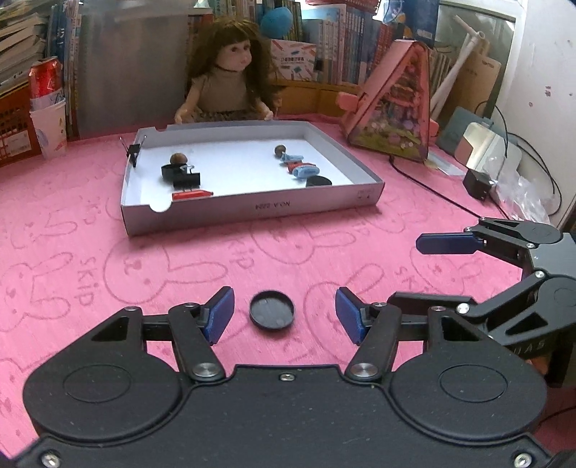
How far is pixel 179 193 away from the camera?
0.895ft

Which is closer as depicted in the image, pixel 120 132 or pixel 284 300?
pixel 284 300

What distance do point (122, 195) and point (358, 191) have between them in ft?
0.843

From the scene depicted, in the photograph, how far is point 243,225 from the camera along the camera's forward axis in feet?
0.880

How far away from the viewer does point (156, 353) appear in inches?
5.94

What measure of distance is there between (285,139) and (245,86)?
5.05 inches

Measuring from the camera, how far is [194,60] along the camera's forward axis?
0.388 m

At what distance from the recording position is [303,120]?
1.985 feet

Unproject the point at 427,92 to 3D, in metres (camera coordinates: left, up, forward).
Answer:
(-0.273, 0.263, 0.425)

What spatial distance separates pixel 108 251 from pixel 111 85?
1.274 feet

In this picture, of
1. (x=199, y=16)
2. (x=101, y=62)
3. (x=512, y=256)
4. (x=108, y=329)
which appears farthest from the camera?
(x=199, y=16)

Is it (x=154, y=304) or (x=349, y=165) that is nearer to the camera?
(x=154, y=304)

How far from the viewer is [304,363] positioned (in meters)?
0.166

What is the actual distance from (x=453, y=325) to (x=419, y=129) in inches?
20.13

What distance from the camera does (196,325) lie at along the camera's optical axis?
3.27 inches

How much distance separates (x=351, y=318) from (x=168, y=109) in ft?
1.714

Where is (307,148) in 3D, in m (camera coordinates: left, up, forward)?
(-0.037, 0.136, 0.454)

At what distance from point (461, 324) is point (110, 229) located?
287 mm

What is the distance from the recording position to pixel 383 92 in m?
0.436

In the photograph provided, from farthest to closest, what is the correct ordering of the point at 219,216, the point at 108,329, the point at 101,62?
the point at 101,62 → the point at 219,216 → the point at 108,329

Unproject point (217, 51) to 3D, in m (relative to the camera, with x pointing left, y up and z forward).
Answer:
(0.118, 0.299, 0.378)

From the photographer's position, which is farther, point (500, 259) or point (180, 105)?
point (180, 105)

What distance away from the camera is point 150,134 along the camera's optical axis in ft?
1.222
